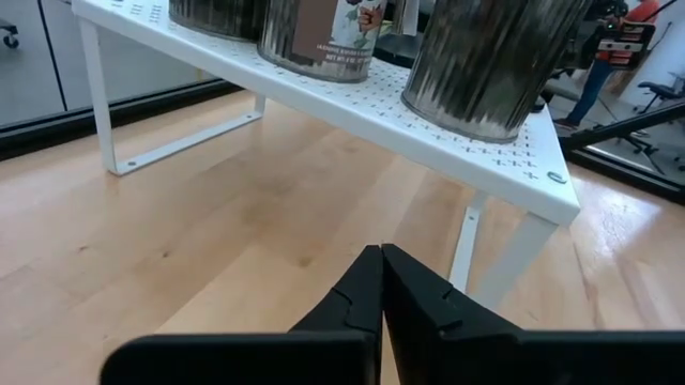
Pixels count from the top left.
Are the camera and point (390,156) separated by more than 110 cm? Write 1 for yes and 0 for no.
0
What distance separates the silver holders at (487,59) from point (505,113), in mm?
32 mm.
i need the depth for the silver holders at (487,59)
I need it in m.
0.174 m.
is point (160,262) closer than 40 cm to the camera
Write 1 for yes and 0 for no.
1
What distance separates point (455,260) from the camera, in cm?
31.9 cm.
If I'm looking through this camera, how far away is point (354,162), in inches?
16.9 in.
